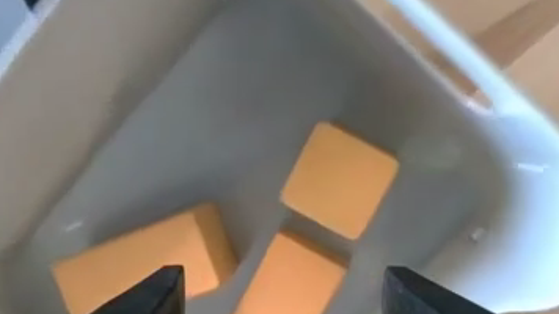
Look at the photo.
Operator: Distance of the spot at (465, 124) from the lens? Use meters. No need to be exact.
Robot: 0.18
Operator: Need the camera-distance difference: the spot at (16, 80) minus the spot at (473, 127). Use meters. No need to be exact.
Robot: -0.03
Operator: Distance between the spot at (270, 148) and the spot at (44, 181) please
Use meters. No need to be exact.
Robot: 0.09
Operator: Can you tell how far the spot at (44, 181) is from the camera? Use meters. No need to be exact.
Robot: 0.20
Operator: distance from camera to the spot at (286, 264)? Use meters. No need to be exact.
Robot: 0.18
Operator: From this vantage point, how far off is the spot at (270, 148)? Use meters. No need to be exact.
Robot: 0.20
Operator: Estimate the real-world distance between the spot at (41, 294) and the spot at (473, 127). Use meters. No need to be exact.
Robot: 0.19
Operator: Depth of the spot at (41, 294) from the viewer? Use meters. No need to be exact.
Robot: 0.22
